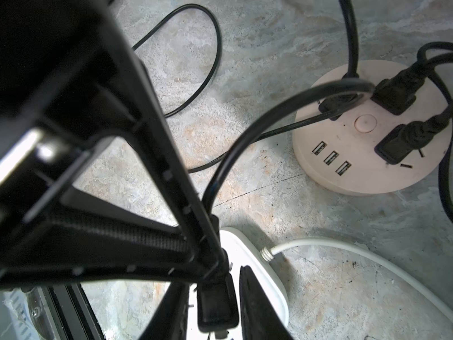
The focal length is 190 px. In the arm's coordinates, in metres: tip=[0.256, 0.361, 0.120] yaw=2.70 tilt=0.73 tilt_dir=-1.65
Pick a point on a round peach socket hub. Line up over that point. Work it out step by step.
Round peach socket hub: pixel (369, 140)
Where the gripper would land: (211, 277)
Gap right in the picture ~ 0.109 m
Gap up in the picture ~ 0.083 m
Picture right, in the arm's axes = (cos(yaw), sin(yaw)) = (cos(2.70), sin(2.70)) = (-0.904, 0.427)
Picture up, in the arm's axes = (-sin(yaw), cos(yaw)) = (-0.427, -0.904)
Move = gap right * picture right + gap up * picture up = 0.109 * (-0.904, 0.427) + 0.083 * (-0.427, -0.904) = (-0.134, -0.028) m
Target = tip + move = (0.256, 0.361) + (-0.134, -0.028) = (0.122, 0.333) m
Distance to move = sqrt((-0.134)**2 + (-0.028)**2) = 0.137 m
Lined up before the move (within 0.02 m)? 0.137 >= 0.02, so no
